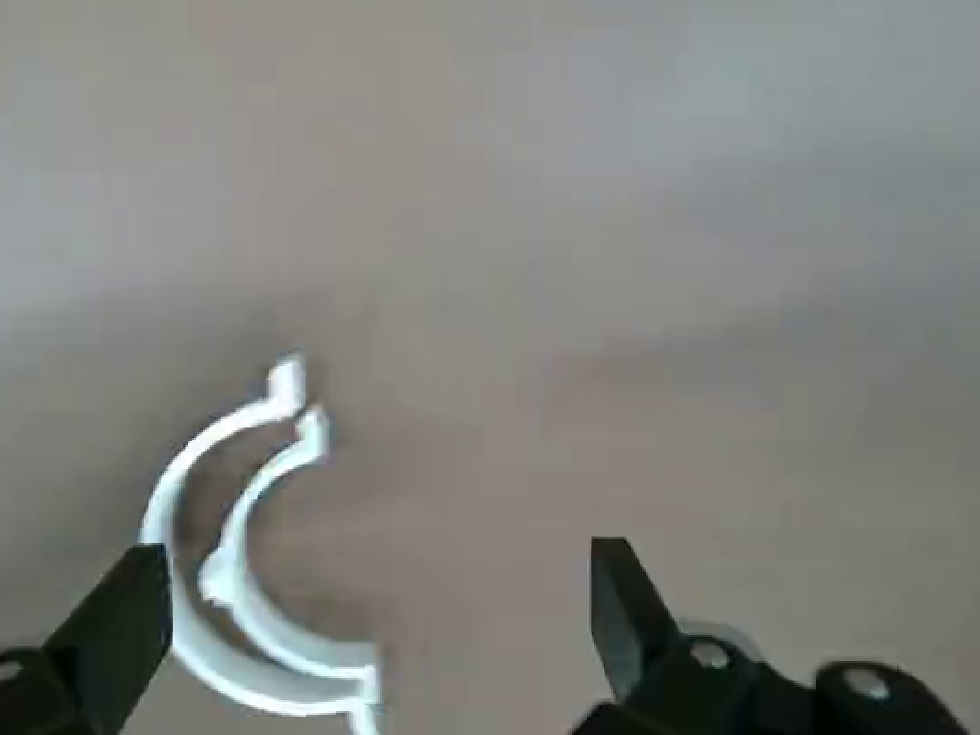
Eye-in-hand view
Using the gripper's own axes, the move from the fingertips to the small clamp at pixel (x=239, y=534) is 94 mm to the left, 102 mm down and 220 mm forward.
